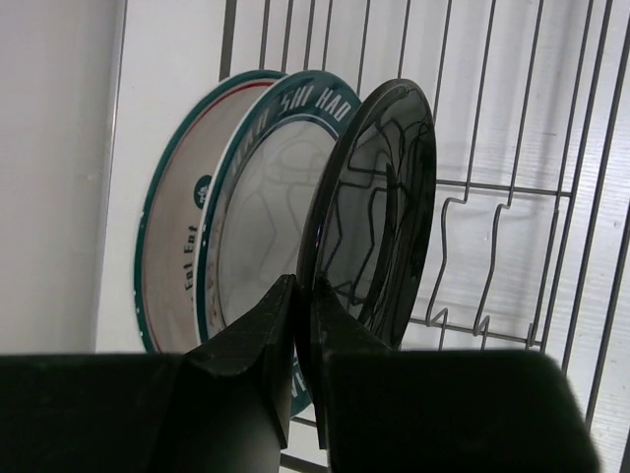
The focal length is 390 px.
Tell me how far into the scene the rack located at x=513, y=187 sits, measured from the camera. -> ~29.4 centimeters
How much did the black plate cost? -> Can't tell from the photo.
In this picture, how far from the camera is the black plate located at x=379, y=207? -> ~18.8 centimeters
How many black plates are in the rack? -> One.
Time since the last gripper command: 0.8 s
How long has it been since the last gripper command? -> It has been 0.8 seconds since the last gripper command.
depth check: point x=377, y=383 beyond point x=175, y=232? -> Nope
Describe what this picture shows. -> Plates with green rims and a glossy black plate stand upright in a metal wire rack on a pale surface. Dark gripper fingers reach in from the bottom of the view, right at the edge of the black plate.
